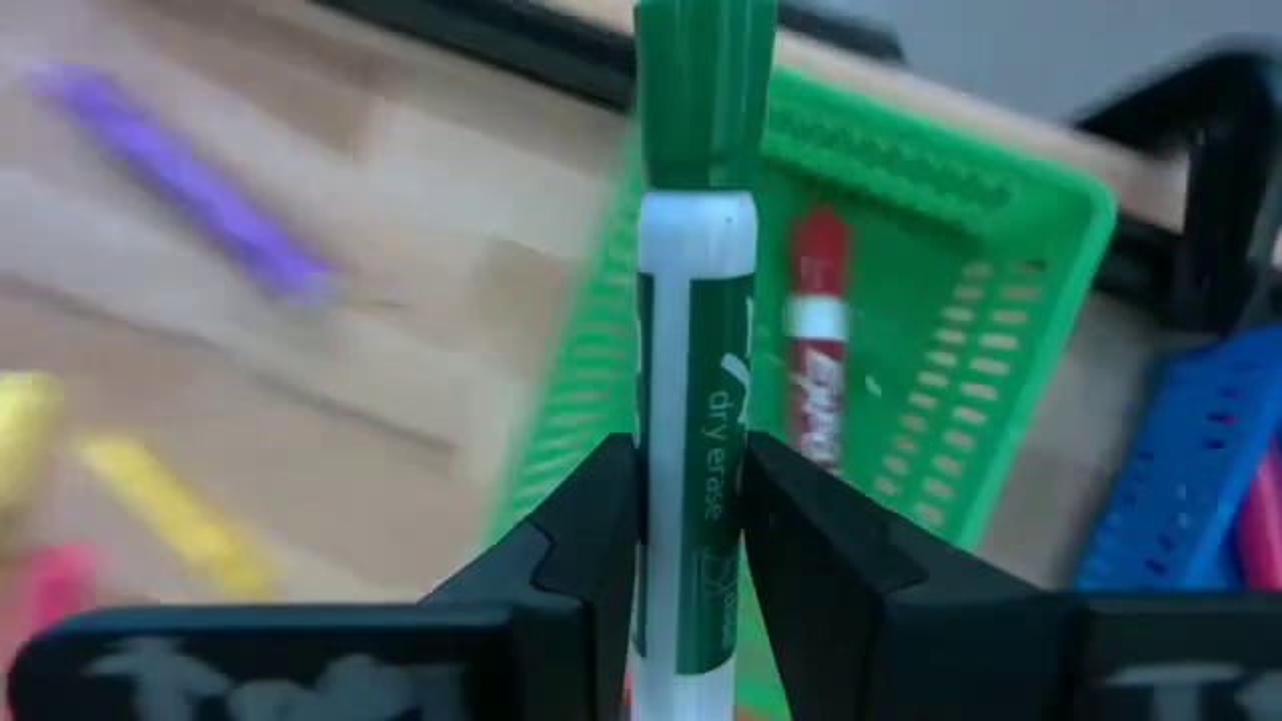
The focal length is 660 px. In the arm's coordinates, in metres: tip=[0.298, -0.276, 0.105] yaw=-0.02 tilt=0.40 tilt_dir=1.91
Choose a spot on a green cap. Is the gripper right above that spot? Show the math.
Green cap: pixel (704, 97)
Where the gripper would land: (700, 465)
Offset right in the image ≈ 0.002 m
Offset up in the image ≈ 0.049 m
Image right, in the arm's axes = (cos(yaw), sin(yaw)) = (cos(-0.02), sin(-0.02)) = (1.000, -0.020)
Image up, in the arm's axes = (-sin(yaw), cos(yaw)) = (0.020, 1.000)
Move = offset right * image right + offset up * image up = 0.002 * (1.000, -0.020) + 0.049 * (0.020, 1.000) = (0.003, 0.049) m
Goal = tip + move = (0.298, -0.276) + (0.003, 0.049) = (0.301, -0.227) m
Length of the move = sqrt(0.003^2 + 0.049^2) = 0.049 m
Lined up (within 0.02 m)? 0.049 >= 0.02, so no
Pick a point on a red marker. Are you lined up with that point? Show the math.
Red marker: pixel (816, 331)
Where the gripper would land: (700, 465)
Offset right in the image ≈ 0.030 m
Offset up in the image ≈ 0.027 m
Image right, in the arm's axes = (cos(yaw), sin(yaw)) = (cos(-0.02), sin(-0.02)) = (1.000, -0.020)
Image up, in the arm's axes = (-sin(yaw), cos(yaw)) = (0.020, 1.000)
Move = offset right * image right + offset up * image up = 0.030 * (1.000, -0.020) + 0.027 * (0.020, 1.000) = (0.031, 0.026) m
Goal = tip + move = (0.298, -0.276) + (0.031, 0.026) = (0.329, -0.250) m
Length of the move = sqrt(0.031^2 + 0.026^2) = 0.040 m
Lined up (within 0.02 m)? 0.040 >= 0.02, so no
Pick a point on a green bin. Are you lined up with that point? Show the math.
Green bin: pixel (942, 283)
Where the gripper would land: (700, 465)
Offset right in the image ≈ 0.070 m
Offset up in the image ≈ 0.042 m
Image right, in the arm's axes = (cos(yaw), sin(yaw)) = (cos(-0.02), sin(-0.02)) = (1.000, -0.020)
Image up, in the arm's axes = (-sin(yaw), cos(yaw)) = (0.020, 1.000)
Move = offset right * image right + offset up * image up = 0.070 * (1.000, -0.020) + 0.042 * (0.020, 1.000) = (0.071, 0.041) m
Goal = tip + move = (0.298, -0.276) + (0.071, 0.041) = (0.369, -0.235) m
Length of the move = sqrt(0.071^2 + 0.041^2) = 0.082 m
Lined up (within 0.02 m)? 0.082 >= 0.02, so no
